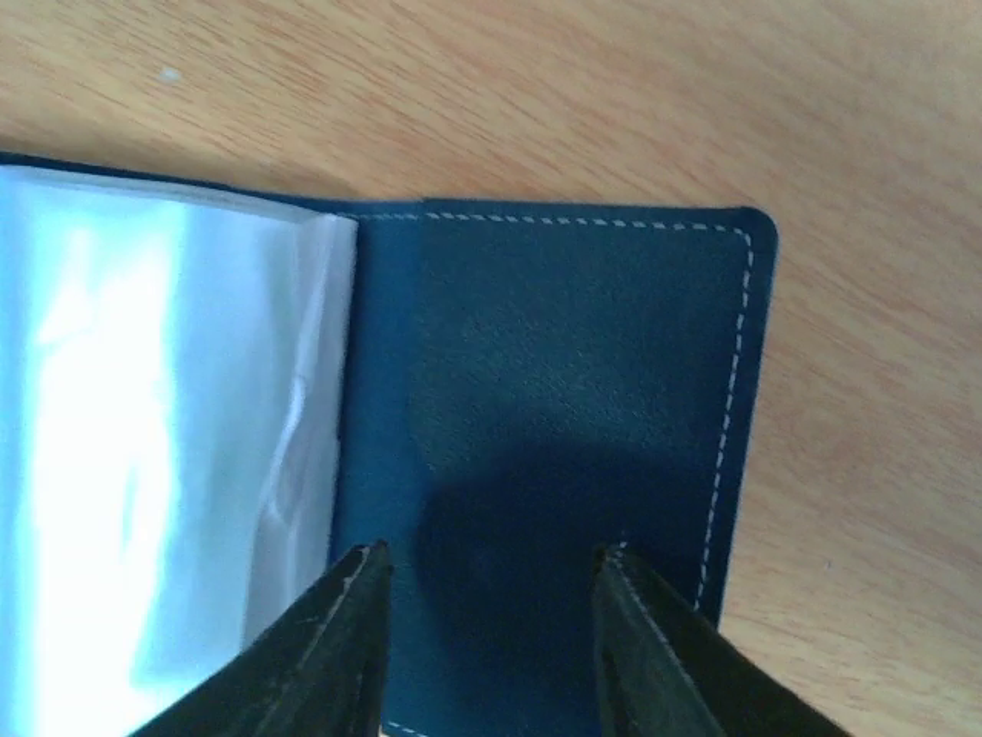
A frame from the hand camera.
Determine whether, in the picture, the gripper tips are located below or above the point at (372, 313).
below
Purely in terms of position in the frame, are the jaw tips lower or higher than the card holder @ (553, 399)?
lower
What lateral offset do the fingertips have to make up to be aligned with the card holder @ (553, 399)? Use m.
0.013 metres to the right
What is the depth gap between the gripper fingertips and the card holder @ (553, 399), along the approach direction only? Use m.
approximately 0.037 metres
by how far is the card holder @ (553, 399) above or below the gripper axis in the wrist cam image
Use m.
0.012 metres up
